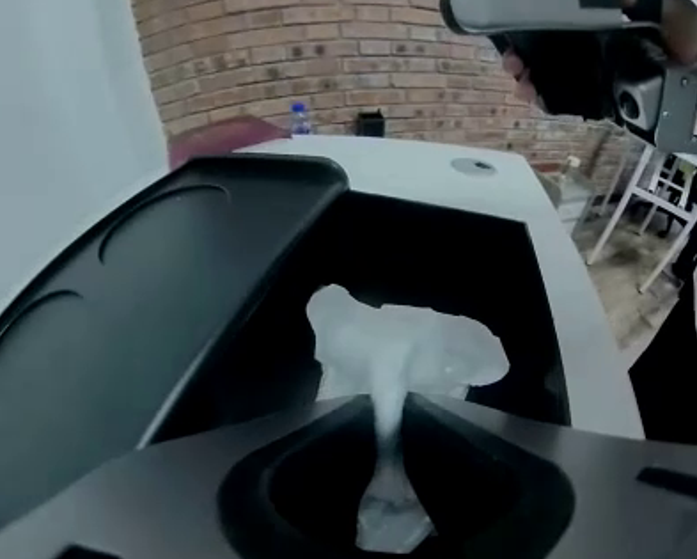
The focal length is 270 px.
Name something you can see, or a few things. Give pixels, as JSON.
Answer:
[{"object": "tissue", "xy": [401, 352]}]

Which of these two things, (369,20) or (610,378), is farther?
(369,20)

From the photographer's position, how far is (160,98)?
80.6 cm

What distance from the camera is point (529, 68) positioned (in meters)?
0.12

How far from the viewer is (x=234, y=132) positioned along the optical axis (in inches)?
16.68

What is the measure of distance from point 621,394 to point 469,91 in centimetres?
138.7

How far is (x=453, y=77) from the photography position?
0.97 m

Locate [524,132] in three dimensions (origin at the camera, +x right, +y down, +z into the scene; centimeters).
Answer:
(100.2, -86.4, 122.6)

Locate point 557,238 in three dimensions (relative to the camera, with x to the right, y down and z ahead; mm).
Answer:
(238, -46, 250)

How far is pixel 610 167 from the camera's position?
60.66 inches

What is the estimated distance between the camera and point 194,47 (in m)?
0.72

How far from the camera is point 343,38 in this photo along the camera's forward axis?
0.81 meters

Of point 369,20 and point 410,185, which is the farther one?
point 369,20

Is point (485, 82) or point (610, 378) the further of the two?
point (485, 82)

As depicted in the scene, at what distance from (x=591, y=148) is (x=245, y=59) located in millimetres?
2264

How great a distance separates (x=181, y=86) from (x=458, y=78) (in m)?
1.16

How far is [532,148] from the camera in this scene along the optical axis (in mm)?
1316

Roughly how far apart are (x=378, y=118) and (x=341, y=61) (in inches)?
10.70
